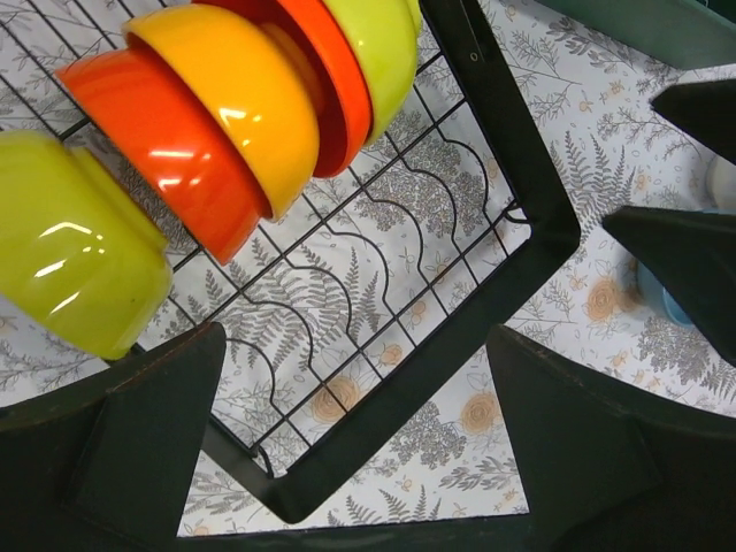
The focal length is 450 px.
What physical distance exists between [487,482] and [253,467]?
251 mm

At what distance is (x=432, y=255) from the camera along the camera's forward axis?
364 millimetres

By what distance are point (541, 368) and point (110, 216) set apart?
0.167 m

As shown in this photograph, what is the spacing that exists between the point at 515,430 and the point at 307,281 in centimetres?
22.2

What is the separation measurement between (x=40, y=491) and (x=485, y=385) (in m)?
0.389

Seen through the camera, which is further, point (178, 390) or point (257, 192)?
point (257, 192)

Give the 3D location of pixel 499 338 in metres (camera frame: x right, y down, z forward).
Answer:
(0.043, 0.018, 0.139)

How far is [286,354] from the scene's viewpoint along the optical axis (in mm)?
332

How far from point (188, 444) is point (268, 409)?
222 mm

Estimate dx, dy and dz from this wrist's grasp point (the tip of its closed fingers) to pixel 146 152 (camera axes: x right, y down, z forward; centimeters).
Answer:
(-7.9, -6.6, 1.9)

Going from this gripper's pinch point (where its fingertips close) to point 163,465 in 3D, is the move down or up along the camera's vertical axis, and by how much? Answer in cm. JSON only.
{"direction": "down", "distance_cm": 2.6}

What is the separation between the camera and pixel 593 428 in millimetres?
83

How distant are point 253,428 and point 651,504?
0.993 feet

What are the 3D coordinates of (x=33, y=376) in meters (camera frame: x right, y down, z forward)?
(-0.198, 0.059, 0.271)

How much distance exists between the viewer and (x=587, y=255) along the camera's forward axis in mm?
430

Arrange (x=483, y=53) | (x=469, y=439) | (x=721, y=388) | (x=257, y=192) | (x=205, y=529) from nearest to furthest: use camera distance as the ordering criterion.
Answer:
(x=257, y=192)
(x=483, y=53)
(x=205, y=529)
(x=469, y=439)
(x=721, y=388)

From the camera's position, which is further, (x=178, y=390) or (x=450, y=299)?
(x=450, y=299)

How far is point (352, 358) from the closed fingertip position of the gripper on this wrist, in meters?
0.185

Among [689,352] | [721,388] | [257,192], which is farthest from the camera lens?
[721,388]

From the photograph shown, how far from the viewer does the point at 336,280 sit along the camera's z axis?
335 mm

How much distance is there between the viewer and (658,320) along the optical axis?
19.34 inches

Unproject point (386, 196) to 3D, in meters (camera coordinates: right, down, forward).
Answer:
(0.021, -0.063, 0.338)

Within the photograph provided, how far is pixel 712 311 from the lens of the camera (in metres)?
0.183

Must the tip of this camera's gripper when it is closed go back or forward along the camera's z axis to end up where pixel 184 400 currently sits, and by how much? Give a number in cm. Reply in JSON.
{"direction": "back", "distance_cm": 3.2}

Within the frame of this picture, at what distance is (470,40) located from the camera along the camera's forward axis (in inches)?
11.00

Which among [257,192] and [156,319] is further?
[156,319]

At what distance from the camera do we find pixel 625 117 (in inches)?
16.34
